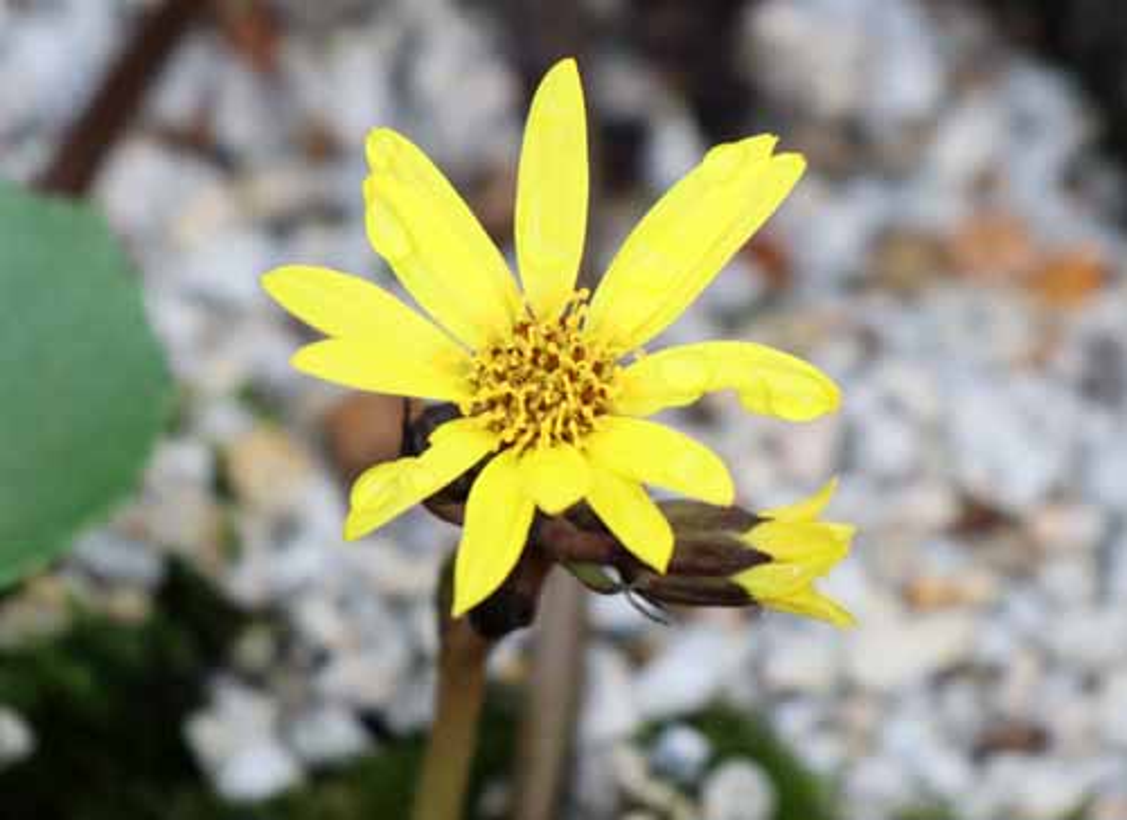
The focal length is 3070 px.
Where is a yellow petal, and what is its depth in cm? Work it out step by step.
Pixel: (553, 190)
Edges: (544, 318), (560, 61)
Size in pixels = √((560 − 544)² + (318 − 61)²) = 257 px
True size ≈ 2.0 cm
Depth = focal length × true size / size in pixels = 3070 × 2.0 / 257 = 23.9 cm
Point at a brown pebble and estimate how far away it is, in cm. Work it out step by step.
Pixel: (364, 431)
Edges: (334, 462), (397, 397)
Size in pixels = √((397 − 334)² + (462 − 397)²) = 91 px
True size ≈ 1.1 cm
Depth = focal length × true size / size in pixels = 3070 × 1.1 / 91 = 37.1 cm
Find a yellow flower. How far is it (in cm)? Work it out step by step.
Pixel: (548, 339)
Edges: (296, 366), (823, 375)
Size in pixels = √((823 − 296)² + (375 − 366)²) = 527 px
True size ≈ 3.9 cm
Depth = focal length × true size / size in pixels = 3070 × 3.9 / 527 = 22.7 cm
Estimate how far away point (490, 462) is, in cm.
22.2
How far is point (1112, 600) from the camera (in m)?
0.356
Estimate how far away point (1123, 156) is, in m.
0.427
